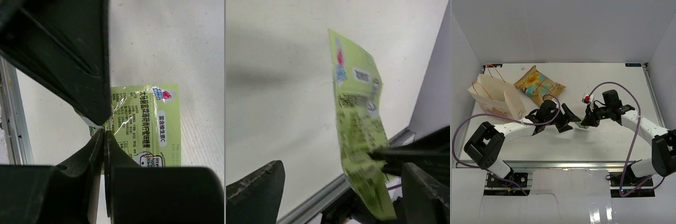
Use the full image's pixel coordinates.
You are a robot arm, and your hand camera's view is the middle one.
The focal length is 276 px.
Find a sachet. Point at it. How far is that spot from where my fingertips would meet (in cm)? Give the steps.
Where the fingertips would meet: pixel (341, 168), depth ≈ 14.9 cm
Sachet: pixel (360, 128), depth ≈ 15.7 cm
Ahead = object depth − fingertip depth = 15.7 − 14.9 = 0.8 cm
Right of the fingertips ≈ 1.1 cm
Down from the fingertips ≈ -2.2 cm
Total distance = √(ahead² + right² + down²) = √(0.8² + 1.1² + (-2.2)²) = 2.6 cm
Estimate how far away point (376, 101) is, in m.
0.178
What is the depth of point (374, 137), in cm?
17.1
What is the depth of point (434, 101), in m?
0.656
